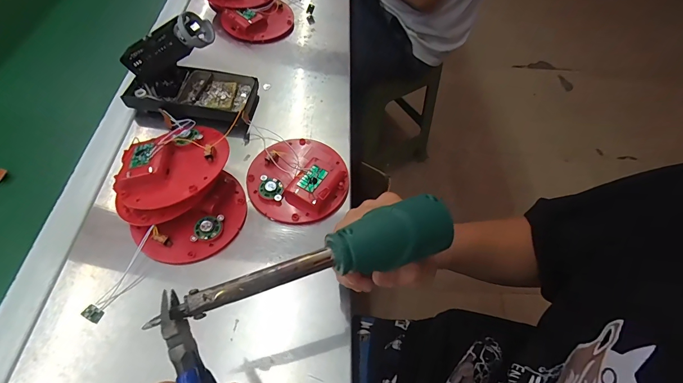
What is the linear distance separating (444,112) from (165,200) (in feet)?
4.624

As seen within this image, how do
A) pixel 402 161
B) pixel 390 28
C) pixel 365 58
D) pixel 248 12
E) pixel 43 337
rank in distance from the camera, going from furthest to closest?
pixel 402 161 > pixel 365 58 > pixel 390 28 > pixel 248 12 > pixel 43 337

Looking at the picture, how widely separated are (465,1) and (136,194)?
0.793 metres

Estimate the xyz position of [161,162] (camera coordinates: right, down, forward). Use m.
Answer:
(-0.190, -0.031, 0.351)

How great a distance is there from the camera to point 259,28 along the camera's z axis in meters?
0.565

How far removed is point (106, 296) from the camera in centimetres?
33.1

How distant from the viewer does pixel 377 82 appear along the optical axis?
0.999 metres

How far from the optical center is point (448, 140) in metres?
1.572

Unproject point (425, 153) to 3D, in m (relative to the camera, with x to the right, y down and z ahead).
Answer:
(0.343, -0.158, 1.366)

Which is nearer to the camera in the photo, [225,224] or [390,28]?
[225,224]

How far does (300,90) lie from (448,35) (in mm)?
517

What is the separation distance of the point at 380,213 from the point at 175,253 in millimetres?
243

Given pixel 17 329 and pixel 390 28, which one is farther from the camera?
pixel 390 28

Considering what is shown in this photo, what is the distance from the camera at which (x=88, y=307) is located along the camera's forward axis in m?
0.320

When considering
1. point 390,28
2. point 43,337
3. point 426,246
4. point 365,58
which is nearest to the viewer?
point 426,246

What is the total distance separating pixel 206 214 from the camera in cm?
36.9

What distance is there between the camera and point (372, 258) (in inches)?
8.07

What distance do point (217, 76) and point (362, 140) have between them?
768 millimetres

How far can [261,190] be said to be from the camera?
0.390 metres

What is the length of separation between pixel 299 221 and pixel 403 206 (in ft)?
0.601

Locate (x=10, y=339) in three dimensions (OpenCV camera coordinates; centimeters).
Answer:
(-30.0, 13.5, 30.2)

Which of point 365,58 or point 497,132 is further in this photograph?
point 497,132

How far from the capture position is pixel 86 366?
293 mm
